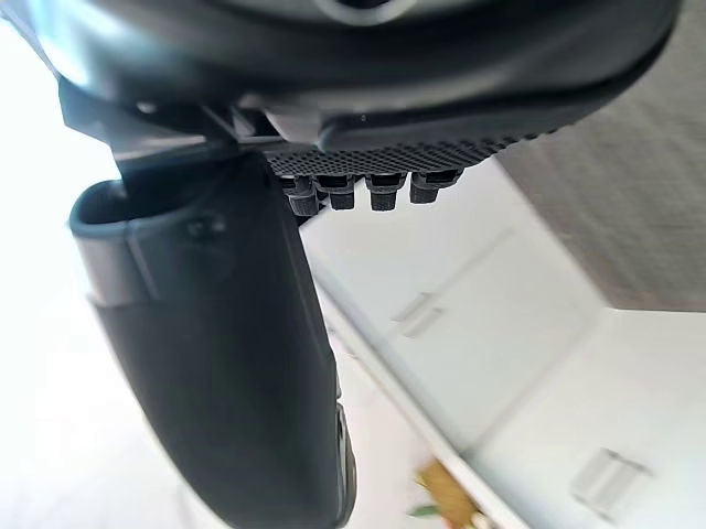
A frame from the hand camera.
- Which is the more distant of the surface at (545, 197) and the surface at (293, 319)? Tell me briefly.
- That would be the surface at (545, 197).
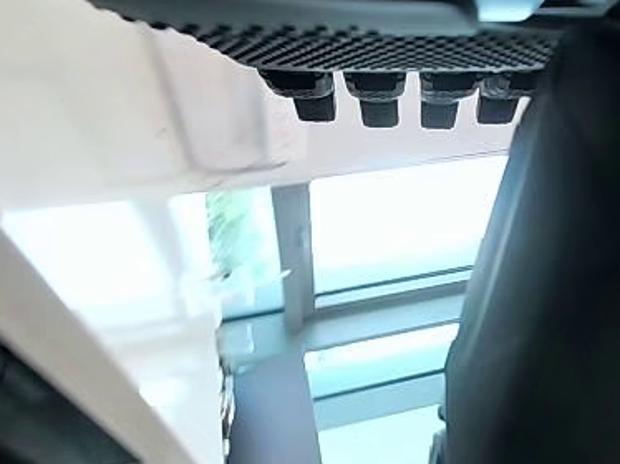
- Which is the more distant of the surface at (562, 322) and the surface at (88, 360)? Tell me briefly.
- That would be the surface at (88, 360).
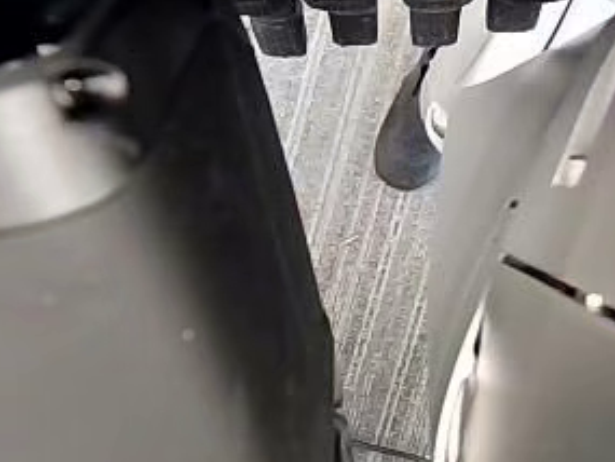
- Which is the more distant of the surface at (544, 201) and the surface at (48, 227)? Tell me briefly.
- That would be the surface at (544, 201).
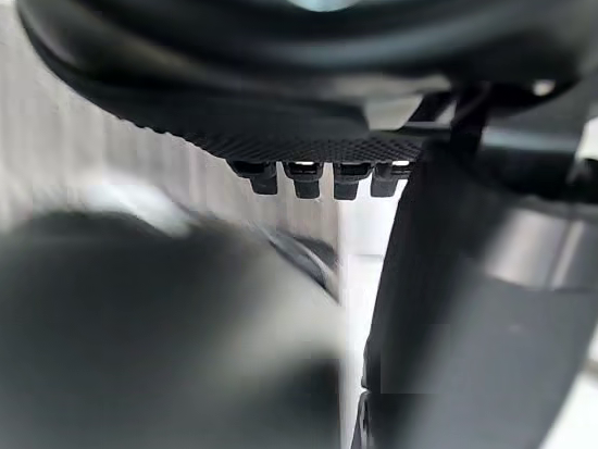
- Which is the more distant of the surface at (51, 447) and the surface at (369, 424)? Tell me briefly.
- That would be the surface at (51, 447).
